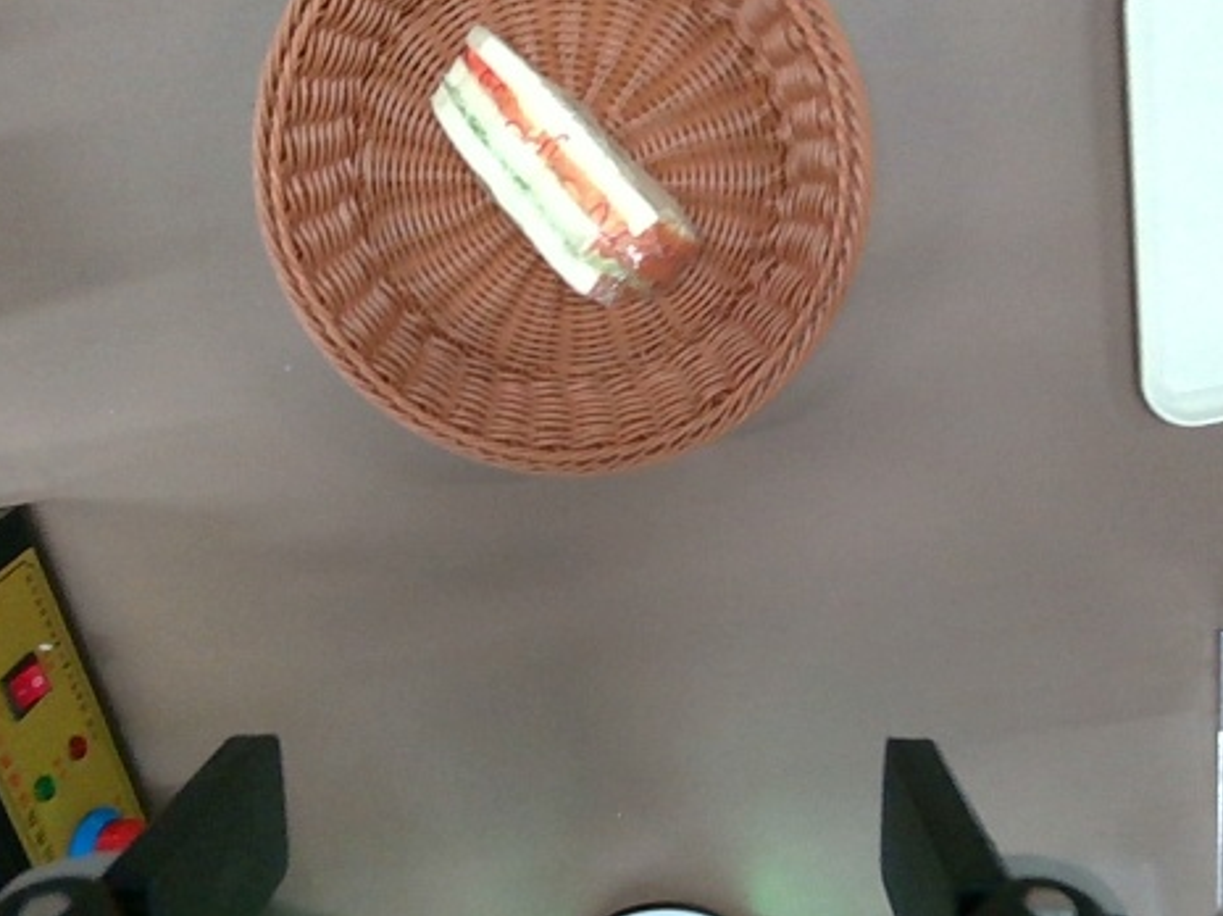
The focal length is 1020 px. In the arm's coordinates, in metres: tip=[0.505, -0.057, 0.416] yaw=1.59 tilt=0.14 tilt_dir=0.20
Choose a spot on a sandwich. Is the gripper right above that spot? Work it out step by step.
Sandwich: pixel (564, 164)
Going straight down, the gripper lands at: (621, 303)
Error right in the image ≈ -0.022 m
Error up in the image ≈ 0.076 m
Image right, in the arm's axes = (cos(yaw), sin(yaw)) = (cos(1.59), sin(1.59)) = (-0.019, 1.000)
Image up, in the arm's axes = (-sin(yaw), cos(yaw)) = (-1.000, -0.019)
Move = error right × image right + error up × image up = -0.022 × (-0.019, 1.000) + 0.076 × (-1.000, -0.019) = (-0.076, -0.023) m
Goal = tip + move = (0.505, -0.057) + (-0.076, -0.023) = (0.429, -0.080) m
Length of the move = √((-0.076)² + (-0.023)²) = 0.079 m
Lined up (within 0.02 m)? 0.079 ≥ 0.02, so no
